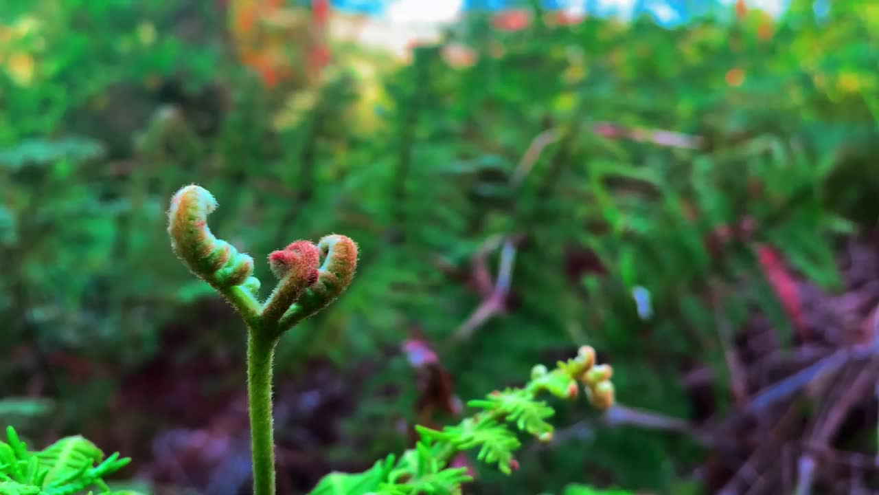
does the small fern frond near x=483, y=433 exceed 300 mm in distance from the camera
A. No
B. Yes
A

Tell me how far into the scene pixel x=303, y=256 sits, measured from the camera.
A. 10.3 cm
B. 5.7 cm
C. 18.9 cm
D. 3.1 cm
C

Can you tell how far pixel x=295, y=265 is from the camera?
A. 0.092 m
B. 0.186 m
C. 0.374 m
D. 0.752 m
B

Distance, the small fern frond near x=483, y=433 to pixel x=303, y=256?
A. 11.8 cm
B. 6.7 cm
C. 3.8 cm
B

